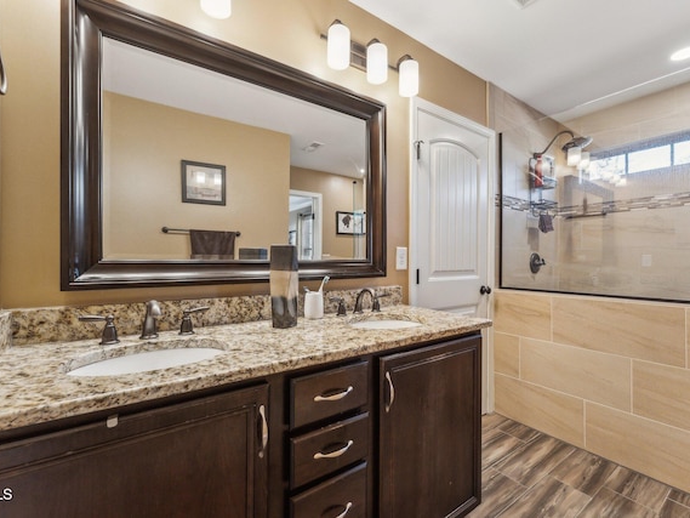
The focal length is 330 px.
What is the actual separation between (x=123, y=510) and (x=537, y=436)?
2279 mm

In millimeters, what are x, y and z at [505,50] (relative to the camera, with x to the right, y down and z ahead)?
(1002, -1300, 2007)

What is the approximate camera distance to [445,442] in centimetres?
127

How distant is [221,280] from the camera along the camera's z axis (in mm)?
1329

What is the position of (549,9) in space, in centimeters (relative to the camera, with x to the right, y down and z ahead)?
(107, -130, 166)

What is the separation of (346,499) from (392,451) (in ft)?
0.67

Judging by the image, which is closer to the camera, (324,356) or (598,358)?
(324,356)

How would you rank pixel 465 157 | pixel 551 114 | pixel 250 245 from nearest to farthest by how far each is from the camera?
pixel 250 245
pixel 465 157
pixel 551 114

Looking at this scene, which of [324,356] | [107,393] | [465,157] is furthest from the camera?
[465,157]

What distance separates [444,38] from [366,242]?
132 cm

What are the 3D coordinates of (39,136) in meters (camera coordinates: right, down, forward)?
(-0.93, -0.37, 1.05)

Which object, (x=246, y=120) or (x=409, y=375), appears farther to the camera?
(x=246, y=120)

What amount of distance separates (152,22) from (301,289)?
1.15 m

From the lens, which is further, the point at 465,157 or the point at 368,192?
the point at 465,157

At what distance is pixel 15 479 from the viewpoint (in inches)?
24.0

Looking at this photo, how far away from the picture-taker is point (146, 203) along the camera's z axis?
1216 millimetres

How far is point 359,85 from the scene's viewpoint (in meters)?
1.75

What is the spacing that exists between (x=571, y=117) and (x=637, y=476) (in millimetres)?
2358

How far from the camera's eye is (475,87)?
7.56 ft

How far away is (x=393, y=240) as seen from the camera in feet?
6.17

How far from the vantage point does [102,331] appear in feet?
3.50

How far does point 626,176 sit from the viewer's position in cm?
214

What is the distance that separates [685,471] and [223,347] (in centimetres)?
224
